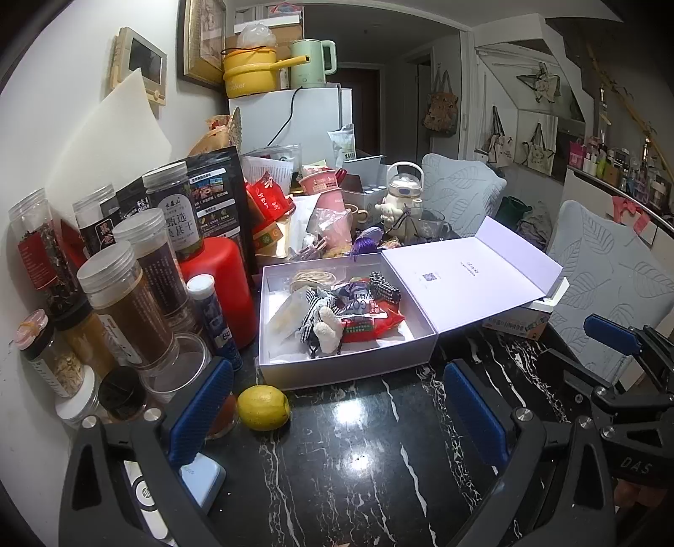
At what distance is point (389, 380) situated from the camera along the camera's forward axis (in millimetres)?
321

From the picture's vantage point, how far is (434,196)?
33.93 inches

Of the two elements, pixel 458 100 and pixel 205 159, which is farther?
pixel 458 100

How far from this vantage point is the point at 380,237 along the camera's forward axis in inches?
21.47

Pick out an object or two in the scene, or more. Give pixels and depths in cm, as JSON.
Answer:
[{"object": "red canister", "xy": [221, 290], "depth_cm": 30.1}, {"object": "white kettle", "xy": [405, 189], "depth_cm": 56.4}, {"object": "open lilac box", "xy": [350, 370], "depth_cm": 30.8}, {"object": "red snack packet", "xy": [371, 322], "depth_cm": 36.3}, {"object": "lemon", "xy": [263, 407], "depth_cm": 24.2}, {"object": "small white plush toy", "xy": [327, 330], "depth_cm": 32.9}]

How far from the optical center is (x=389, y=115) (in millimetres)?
3118

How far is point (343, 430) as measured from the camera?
26.5 centimetres

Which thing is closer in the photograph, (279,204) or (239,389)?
(239,389)

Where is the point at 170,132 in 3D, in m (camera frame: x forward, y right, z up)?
(0.502, -0.443, 0.409)

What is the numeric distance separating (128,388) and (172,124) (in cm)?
67.6

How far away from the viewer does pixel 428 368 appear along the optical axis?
332 millimetres

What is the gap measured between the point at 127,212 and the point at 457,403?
417 mm

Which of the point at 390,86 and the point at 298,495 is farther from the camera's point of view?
the point at 390,86

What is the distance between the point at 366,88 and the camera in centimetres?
298.7

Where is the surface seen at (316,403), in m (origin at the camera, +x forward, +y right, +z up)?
(0.296, -0.023, -0.147)

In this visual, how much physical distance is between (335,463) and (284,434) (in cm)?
6.8

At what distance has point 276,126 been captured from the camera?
0.886m

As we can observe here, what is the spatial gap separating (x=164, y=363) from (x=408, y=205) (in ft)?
1.896
